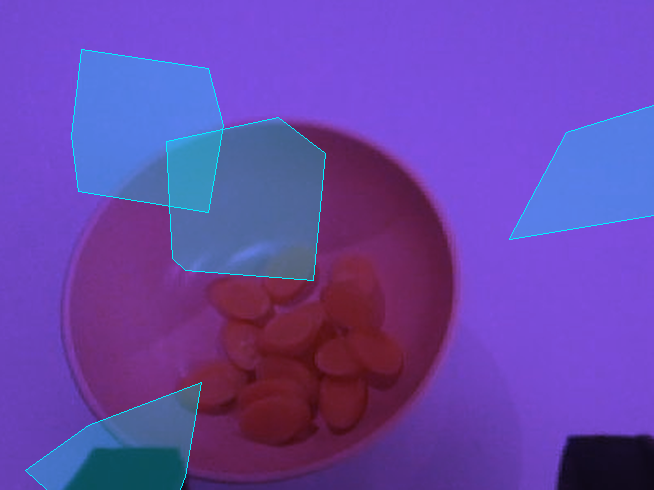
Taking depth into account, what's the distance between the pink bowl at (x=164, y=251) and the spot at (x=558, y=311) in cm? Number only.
15.7
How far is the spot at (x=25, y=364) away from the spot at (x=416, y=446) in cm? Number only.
16.1
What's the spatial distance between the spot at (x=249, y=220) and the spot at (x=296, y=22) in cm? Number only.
11.9
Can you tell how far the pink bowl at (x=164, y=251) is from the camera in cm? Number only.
31.9
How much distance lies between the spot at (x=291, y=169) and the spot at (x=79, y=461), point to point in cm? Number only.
14.0
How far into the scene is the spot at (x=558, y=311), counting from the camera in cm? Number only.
31.6
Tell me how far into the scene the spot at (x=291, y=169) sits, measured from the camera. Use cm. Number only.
32.8
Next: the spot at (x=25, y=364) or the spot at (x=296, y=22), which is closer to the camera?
spot at (x=25, y=364)
